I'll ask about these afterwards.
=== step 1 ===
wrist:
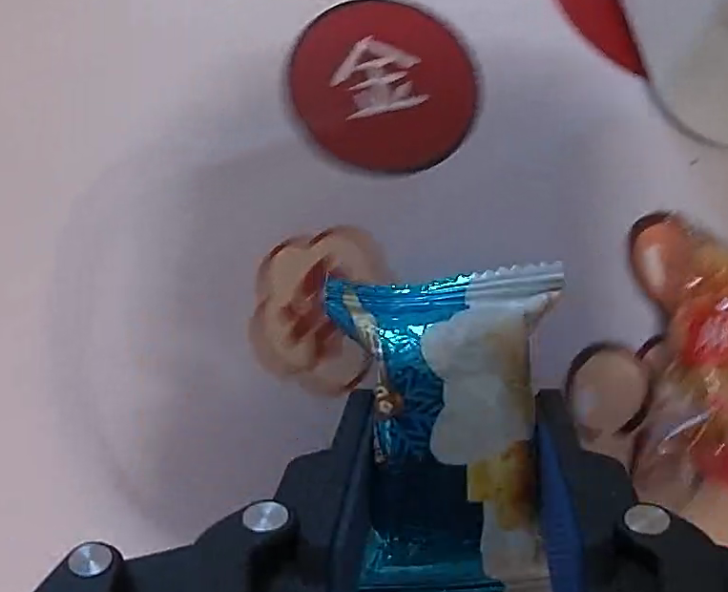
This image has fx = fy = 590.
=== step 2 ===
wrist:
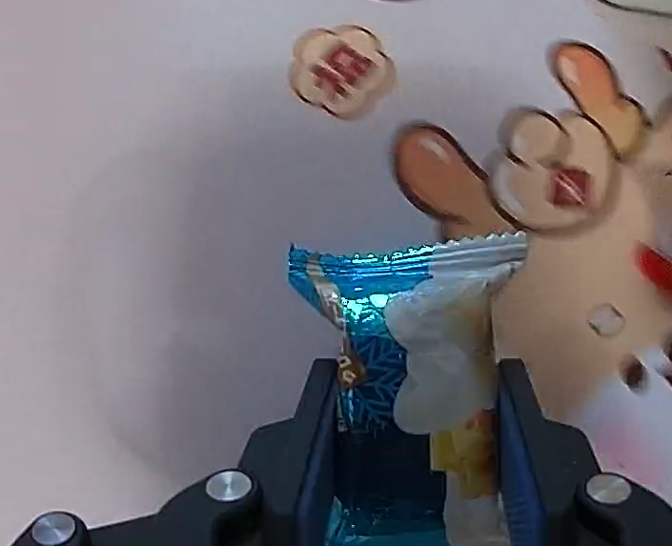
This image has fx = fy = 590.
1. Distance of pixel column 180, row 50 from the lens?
Its depth is about 19.7cm.
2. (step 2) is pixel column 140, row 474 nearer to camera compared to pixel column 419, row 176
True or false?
true
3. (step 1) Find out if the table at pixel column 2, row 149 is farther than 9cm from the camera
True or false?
true
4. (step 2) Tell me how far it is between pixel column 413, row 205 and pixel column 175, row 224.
Close to 7.4cm.
